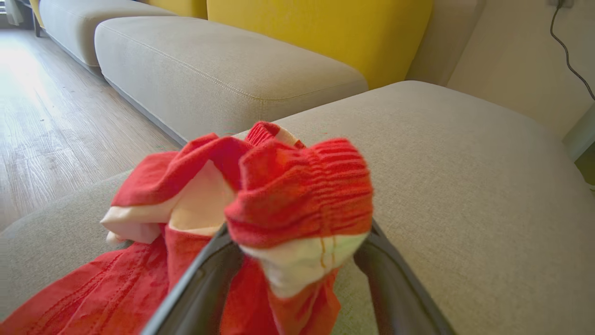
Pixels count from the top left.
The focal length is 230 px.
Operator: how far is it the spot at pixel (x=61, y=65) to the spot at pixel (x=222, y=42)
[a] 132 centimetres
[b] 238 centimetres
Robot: a
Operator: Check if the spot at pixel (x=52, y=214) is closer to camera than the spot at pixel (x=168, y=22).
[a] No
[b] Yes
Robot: b
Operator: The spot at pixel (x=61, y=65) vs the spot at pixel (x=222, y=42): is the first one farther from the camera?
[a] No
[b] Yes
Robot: b
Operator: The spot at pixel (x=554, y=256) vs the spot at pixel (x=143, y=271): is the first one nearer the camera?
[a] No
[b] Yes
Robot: a
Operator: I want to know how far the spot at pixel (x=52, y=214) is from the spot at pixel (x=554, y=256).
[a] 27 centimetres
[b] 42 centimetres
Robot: b
